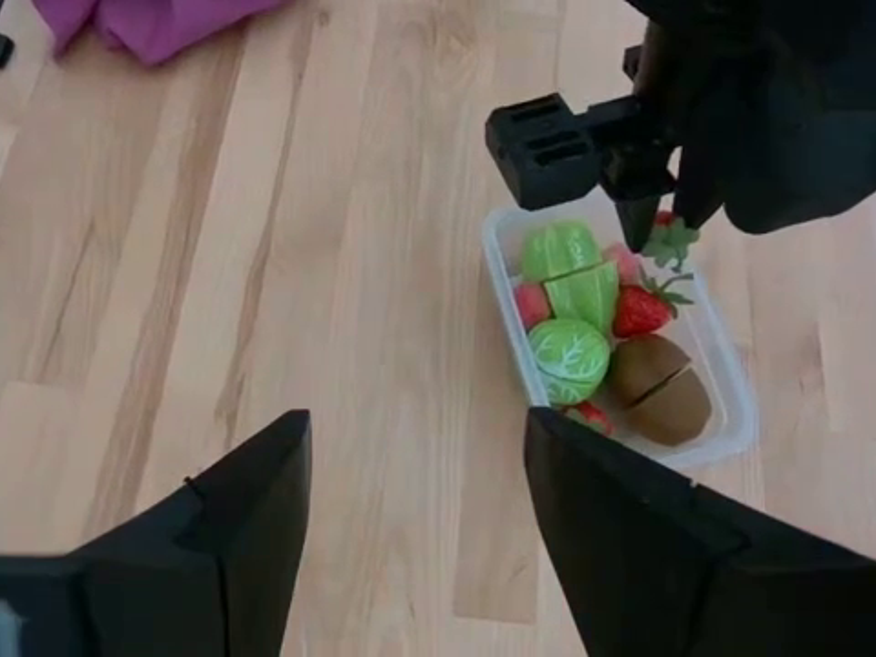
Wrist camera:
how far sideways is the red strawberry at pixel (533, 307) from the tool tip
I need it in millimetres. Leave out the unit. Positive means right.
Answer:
95
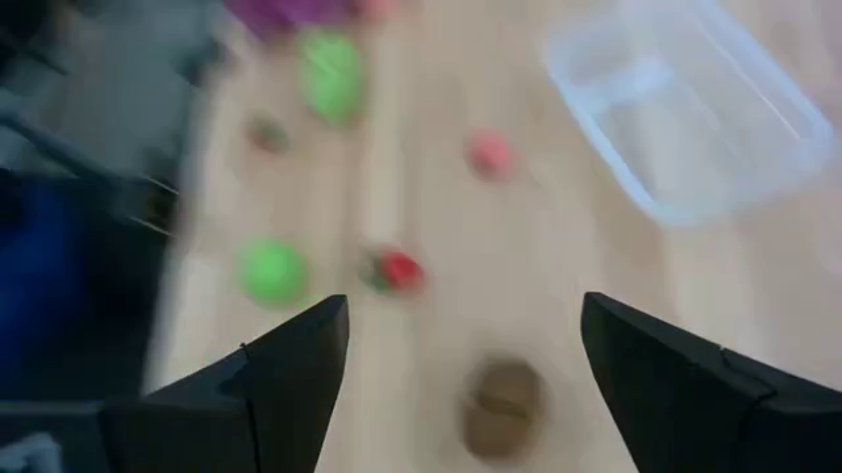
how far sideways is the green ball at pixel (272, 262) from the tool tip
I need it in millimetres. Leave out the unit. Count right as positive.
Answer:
-127
